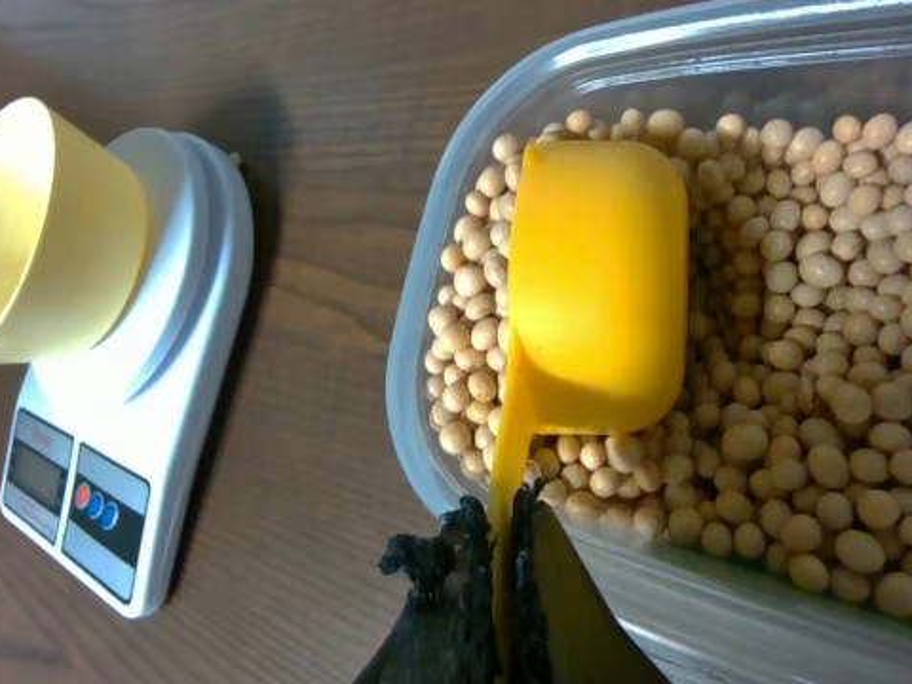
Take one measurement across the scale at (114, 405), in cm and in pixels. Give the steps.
Real size ~ 21.5 cm
Edges: (71, 572), (187, 135)
Size in pixels = sqrt((187 - 71)**2 + (572 - 135)**2) = 452 px
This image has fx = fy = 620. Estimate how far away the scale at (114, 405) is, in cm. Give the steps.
Depth = focal length * real size / size in pixels = 620 * 21.5 / 452 = 29.5 cm
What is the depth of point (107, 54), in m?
0.431
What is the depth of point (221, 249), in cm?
27.0
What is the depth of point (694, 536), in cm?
11.9
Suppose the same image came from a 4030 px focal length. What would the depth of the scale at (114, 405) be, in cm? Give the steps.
Depth = focal length * real size / size in pixels = 4030 * 21.5 / 452 = 191.7 cm
